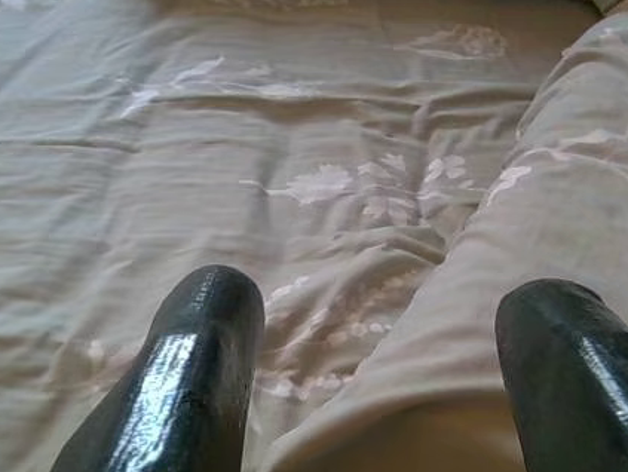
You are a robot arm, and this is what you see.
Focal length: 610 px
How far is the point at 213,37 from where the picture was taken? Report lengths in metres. 0.749 metres or so.
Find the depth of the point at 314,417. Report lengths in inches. Maybe 11.1 inches.
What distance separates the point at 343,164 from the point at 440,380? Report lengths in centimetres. Roughly 34.8 centimetres in a straight line.
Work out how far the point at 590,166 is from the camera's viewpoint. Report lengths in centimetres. Maybe 42.6 centimetres.
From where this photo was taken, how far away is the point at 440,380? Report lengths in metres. I'd say 0.267 metres.
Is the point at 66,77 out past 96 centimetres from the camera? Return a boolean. False
